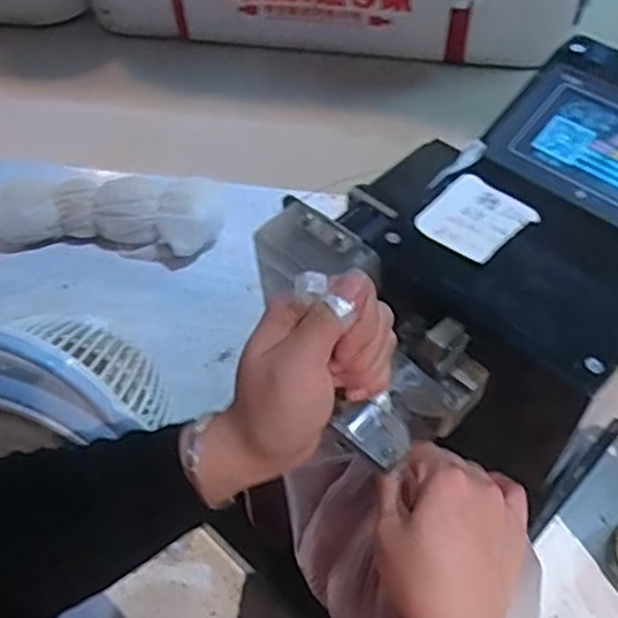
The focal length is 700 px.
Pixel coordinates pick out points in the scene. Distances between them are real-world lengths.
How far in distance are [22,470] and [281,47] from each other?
7.631 ft

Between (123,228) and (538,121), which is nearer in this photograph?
(538,121)

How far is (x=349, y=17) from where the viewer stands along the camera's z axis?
2297 mm

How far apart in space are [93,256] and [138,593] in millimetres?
449

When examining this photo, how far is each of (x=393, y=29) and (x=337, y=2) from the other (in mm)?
194

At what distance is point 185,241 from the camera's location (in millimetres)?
911

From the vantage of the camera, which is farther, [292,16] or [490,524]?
[292,16]

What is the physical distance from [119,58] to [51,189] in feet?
6.38

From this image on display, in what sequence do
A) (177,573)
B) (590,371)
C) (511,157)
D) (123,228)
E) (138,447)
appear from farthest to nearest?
1. (123,228)
2. (177,573)
3. (511,157)
4. (138,447)
5. (590,371)

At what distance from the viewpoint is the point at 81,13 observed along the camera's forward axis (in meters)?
2.59

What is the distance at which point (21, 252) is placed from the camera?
0.94 m

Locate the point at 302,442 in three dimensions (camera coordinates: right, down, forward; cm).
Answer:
(-0.3, 6.7, 34.5)

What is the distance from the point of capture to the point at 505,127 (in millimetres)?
453

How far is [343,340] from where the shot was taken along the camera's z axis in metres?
0.34

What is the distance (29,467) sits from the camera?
402mm

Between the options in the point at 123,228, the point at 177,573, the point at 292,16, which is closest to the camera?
the point at 177,573

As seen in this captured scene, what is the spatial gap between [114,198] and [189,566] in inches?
18.75

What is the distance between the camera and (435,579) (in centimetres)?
34.6

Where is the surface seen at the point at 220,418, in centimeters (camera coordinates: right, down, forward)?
(-4.7, 5.9, 37.3)

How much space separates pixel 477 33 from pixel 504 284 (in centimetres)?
205.5

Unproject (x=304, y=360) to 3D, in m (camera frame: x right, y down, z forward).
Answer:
(-0.002, 0.025, 0.327)

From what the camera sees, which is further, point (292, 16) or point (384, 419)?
point (292, 16)

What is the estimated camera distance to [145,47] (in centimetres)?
261.3
